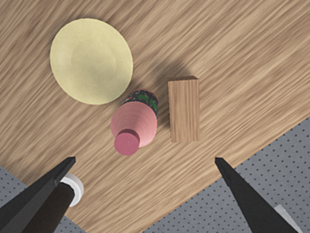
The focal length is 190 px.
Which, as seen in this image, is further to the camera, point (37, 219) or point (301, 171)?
point (301, 171)

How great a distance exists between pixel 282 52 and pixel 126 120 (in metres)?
0.333

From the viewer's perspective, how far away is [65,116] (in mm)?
427

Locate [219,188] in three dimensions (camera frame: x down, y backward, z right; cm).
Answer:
(53.0, -141.7, 47.7)

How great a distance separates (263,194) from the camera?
1.422m

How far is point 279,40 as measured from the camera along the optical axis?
0.363m

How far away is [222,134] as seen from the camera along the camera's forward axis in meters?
0.426

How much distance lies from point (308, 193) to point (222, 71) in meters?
1.573

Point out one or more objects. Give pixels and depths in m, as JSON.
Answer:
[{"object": "block", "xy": [184, 108], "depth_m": 0.349}, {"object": "bottle", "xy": [135, 121], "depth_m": 0.254}, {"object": "plate", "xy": [91, 61], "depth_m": 0.385}]

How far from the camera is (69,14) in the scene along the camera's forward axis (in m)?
0.364

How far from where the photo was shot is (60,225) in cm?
158.1

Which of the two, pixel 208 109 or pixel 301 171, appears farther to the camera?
pixel 301 171

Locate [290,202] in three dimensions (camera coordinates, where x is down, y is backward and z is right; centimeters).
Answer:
(65.3, -143.4, 102.5)

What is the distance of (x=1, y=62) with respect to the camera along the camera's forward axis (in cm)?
39.6

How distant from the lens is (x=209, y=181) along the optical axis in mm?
465

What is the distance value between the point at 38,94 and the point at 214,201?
1.434m

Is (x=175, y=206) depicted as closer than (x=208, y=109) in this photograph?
No

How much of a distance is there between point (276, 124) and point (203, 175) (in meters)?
0.200
